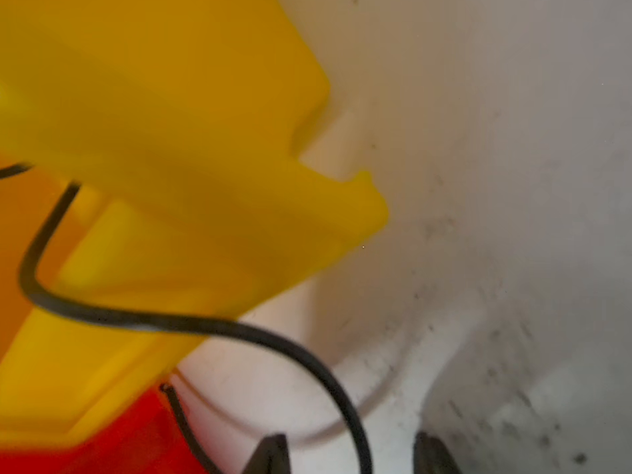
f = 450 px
Which is the far one, the surface at (236, 421) or the surface at (572, 193)?
A: the surface at (236, 421) B: the surface at (572, 193)
A
camera to the surface at (287, 403) distance pls
A: 20.8 centimeters B: 12.0 centimeters C: 36.0 centimeters
B
Give the depth of the surface at (431, 223) relative to the camera.
A: 3.9 centimeters B: 8.2 centimeters
B
How far away from the viewer does the surface at (457, 67) sit?
A: 14.8 centimeters B: 7.0 centimeters C: 31.1 centimeters D: 65.5 centimeters
B
What's the range from the camera to the surface at (383, 194)?
A: 4.5 centimeters B: 8.6 centimeters
B
Is the surface at (487, 104) out past 3 centimeters from the camera?
A: No B: Yes
B
